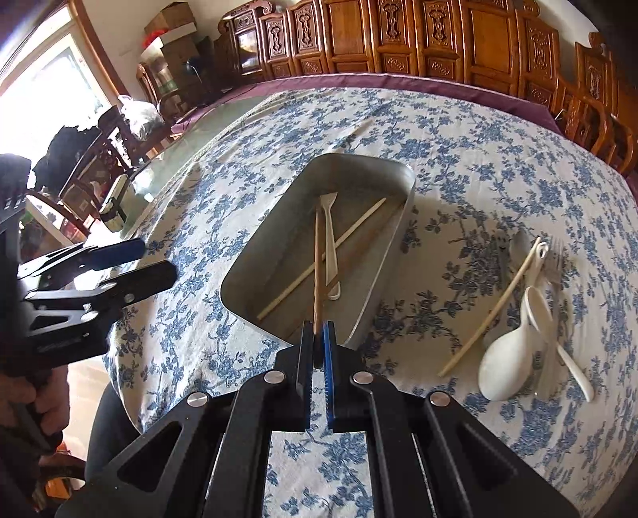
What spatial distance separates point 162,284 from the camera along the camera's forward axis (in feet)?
0.411

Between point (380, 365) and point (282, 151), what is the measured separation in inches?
14.50

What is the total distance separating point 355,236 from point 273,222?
8.7 centimetres

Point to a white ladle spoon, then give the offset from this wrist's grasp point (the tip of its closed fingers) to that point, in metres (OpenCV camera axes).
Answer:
(502, 371), offset (0.141, 0.042, 0.007)

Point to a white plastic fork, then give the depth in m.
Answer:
(329, 242), 0.250 m

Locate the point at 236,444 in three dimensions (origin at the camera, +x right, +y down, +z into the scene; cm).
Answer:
(-2.1, 4.6, 5.0)

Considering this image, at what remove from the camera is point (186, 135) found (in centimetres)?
64.9

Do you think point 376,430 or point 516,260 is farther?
point 516,260

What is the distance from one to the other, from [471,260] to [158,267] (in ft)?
0.873

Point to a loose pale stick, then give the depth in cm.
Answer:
[492,314], 17.5 cm

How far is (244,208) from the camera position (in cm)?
33.3

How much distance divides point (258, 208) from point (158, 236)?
0.613ft

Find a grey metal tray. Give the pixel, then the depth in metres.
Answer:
[255, 254], 0.229 metres

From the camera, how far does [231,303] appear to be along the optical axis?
0.208 meters

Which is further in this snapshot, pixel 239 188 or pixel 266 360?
pixel 239 188

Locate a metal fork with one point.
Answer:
(554, 258)

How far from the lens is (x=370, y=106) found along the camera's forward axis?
429 millimetres

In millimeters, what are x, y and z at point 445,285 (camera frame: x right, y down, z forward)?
(120, 15, 208)

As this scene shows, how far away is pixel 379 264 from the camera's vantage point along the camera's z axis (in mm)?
234

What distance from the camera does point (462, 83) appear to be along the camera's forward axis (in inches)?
27.20

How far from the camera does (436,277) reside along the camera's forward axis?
21.5 cm

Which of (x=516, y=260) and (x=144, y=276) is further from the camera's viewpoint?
(x=516, y=260)
